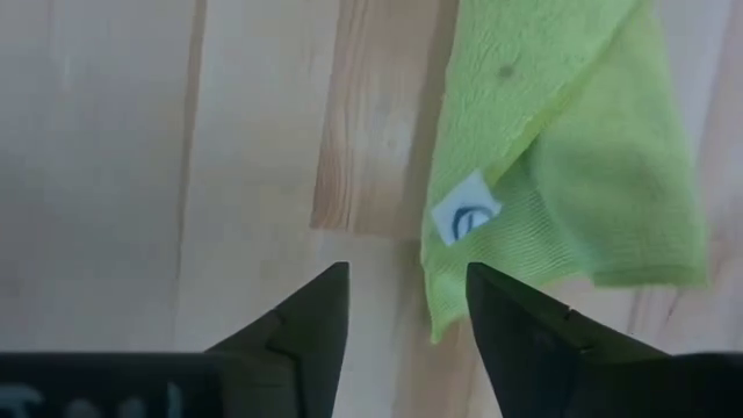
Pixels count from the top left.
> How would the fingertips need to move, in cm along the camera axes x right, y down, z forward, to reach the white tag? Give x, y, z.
(2.3, -1.9, 2.5)
